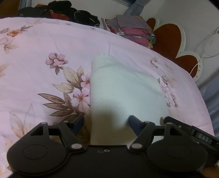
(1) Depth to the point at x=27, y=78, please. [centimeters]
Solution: 14.4 cm.
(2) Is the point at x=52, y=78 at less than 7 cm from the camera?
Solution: Nope.
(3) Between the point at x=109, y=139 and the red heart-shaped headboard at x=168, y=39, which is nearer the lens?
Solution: The point at x=109, y=139.
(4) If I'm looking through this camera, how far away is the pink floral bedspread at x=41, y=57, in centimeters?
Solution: 17.8 cm.
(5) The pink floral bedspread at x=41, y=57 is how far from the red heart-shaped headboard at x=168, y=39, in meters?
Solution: 1.472 m.
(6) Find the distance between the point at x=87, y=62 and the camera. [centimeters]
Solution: 23.1 cm.
